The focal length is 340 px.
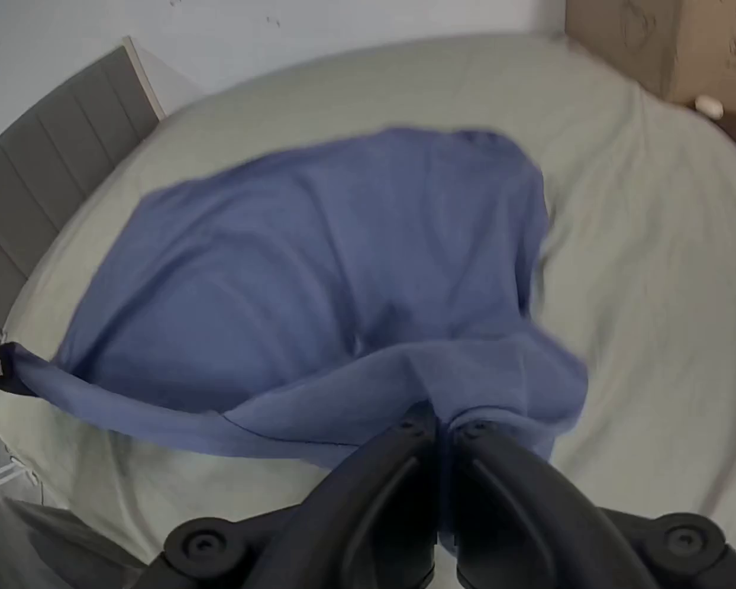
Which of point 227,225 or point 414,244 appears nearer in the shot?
point 414,244

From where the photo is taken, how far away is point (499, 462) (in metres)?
0.070

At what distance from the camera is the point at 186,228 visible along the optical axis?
413 millimetres

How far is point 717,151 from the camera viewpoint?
25.7cm

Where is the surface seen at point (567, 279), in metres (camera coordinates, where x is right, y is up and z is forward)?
(0.155, 0.010, 0.232)

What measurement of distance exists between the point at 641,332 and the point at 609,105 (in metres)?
0.416

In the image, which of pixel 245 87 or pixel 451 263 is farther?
pixel 245 87

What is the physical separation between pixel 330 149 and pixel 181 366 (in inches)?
11.57

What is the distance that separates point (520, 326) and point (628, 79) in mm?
642

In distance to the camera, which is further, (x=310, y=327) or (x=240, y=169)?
(x=240, y=169)

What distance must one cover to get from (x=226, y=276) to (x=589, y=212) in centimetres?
35.7

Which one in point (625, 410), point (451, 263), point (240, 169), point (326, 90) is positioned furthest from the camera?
point (326, 90)

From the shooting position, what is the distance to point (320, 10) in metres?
0.799

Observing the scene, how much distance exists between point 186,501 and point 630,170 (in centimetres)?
53.8

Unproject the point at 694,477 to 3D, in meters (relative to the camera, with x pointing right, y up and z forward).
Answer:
(0.193, -0.125, 0.120)

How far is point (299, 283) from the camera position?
0.283 m

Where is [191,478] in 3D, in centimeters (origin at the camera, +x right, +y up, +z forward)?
(-14.8, -14.6, 22.8)

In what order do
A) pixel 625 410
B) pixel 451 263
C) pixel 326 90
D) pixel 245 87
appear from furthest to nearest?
pixel 245 87 > pixel 326 90 > pixel 451 263 > pixel 625 410

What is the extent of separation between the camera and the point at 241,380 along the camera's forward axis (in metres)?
0.253

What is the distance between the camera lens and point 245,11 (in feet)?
2.647

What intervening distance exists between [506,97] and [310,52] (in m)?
0.798

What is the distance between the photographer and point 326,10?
0.799 metres

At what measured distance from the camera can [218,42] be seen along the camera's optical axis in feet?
2.939
